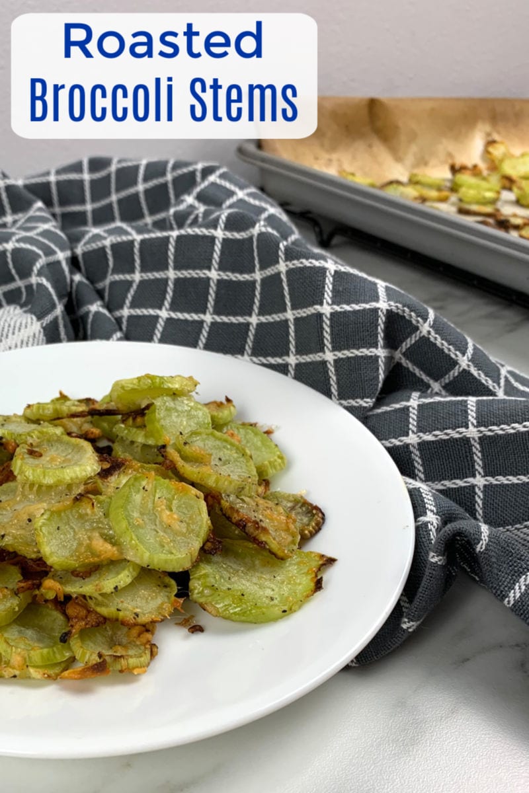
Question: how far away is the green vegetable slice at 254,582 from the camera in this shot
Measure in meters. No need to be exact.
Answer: 0.48 meters.

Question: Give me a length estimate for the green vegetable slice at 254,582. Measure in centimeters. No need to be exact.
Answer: I'd say 5 centimeters.

